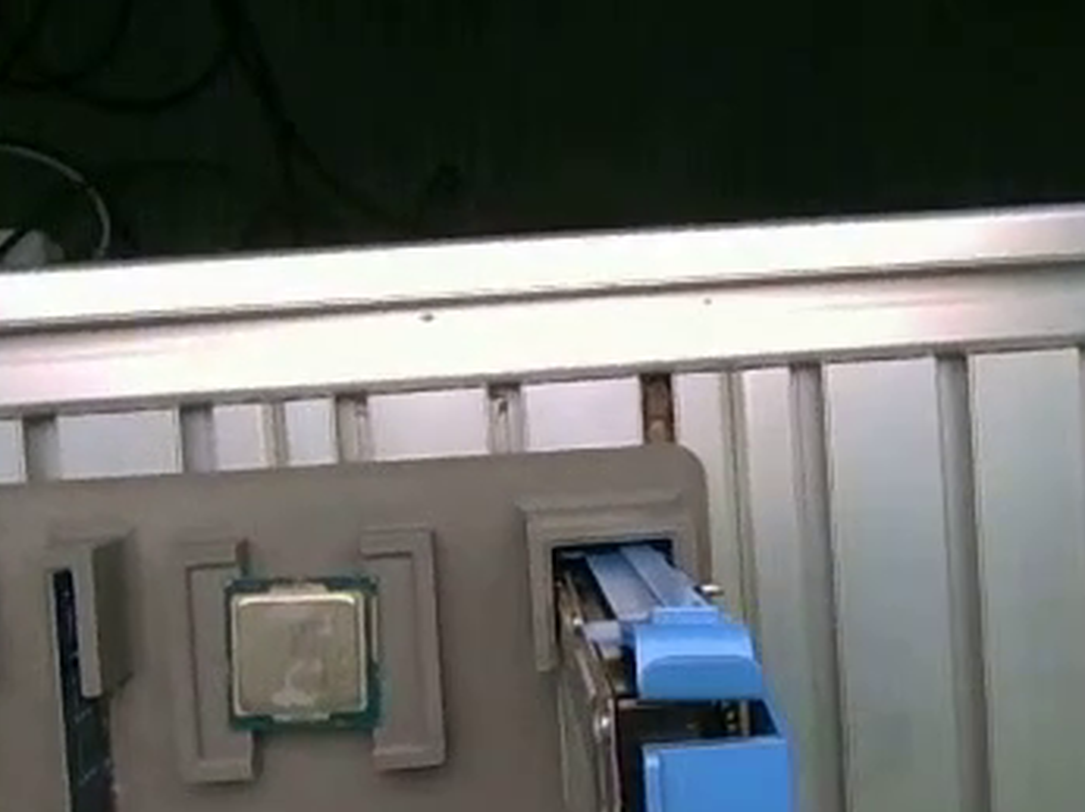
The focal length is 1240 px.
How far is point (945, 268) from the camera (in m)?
0.33
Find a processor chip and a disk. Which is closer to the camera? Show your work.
Processor chip: at (302, 656), depth ≈ 30.1 cm
Disk: at (682, 697), depth ≈ 17.2 cm
Comparison: 17.2 < 30.1
Closer to the camera: disk
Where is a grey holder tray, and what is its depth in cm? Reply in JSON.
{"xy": [114, 509], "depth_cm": 30.8}
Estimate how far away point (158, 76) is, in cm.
113.9
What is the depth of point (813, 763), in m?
0.33
